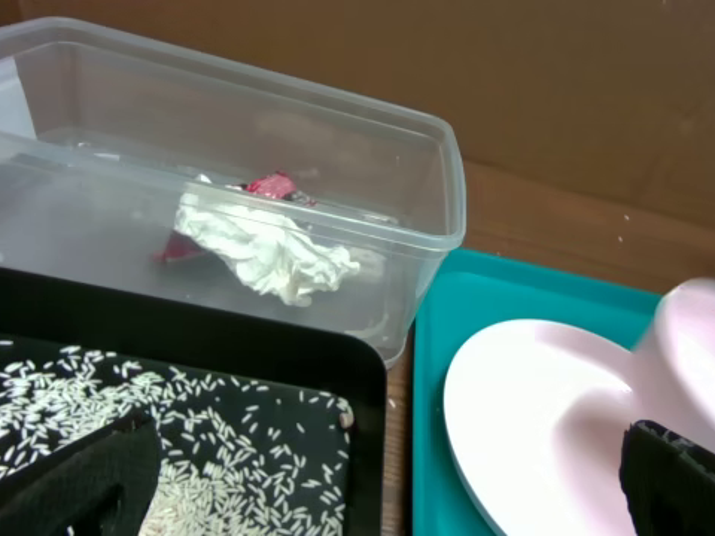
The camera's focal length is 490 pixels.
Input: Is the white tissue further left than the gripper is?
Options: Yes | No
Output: Yes
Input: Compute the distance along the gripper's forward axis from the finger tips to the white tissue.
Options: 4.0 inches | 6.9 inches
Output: 6.9 inches
